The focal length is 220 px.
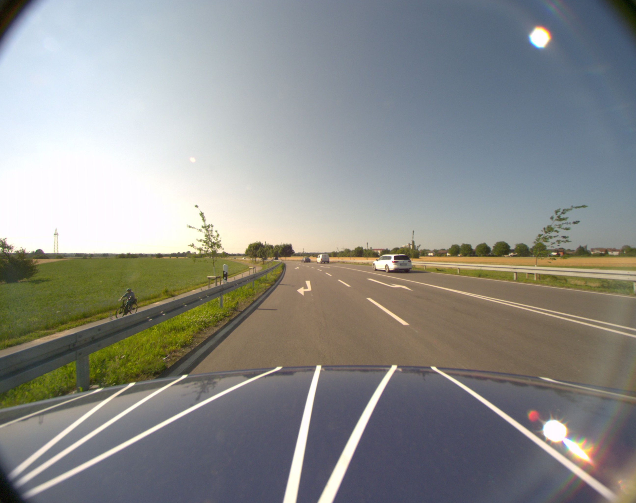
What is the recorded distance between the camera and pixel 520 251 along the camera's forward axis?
1489 cm

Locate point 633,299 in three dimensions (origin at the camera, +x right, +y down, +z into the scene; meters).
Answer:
(9.83, 1.42, 6.99)

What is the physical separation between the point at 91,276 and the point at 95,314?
32.6 meters

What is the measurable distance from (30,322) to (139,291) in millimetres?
9758

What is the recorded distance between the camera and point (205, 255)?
1403cm

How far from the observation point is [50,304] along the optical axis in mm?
16653

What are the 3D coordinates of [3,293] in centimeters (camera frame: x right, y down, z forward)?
(-3019, 380, 2137)

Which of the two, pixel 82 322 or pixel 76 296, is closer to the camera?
pixel 82 322

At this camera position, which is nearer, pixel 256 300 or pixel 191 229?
pixel 256 300

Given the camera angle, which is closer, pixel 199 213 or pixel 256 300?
pixel 256 300

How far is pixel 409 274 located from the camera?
16.7 metres

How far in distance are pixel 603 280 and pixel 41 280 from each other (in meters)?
56.9

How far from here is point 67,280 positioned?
33.6m

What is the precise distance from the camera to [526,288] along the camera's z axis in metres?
9.39

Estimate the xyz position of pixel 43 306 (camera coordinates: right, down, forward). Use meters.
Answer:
(-19.94, 3.79, 16.16)

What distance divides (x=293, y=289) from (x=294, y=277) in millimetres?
6102

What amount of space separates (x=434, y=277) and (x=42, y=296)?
1253 inches

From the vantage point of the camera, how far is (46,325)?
11.5m

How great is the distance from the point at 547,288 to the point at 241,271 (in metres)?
52.3

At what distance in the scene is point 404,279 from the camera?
44.9ft

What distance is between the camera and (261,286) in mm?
12213

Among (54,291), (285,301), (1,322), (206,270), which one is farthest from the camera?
(206,270)

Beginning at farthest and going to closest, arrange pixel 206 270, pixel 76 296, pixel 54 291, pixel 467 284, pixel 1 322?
pixel 206 270
pixel 54 291
pixel 76 296
pixel 1 322
pixel 467 284
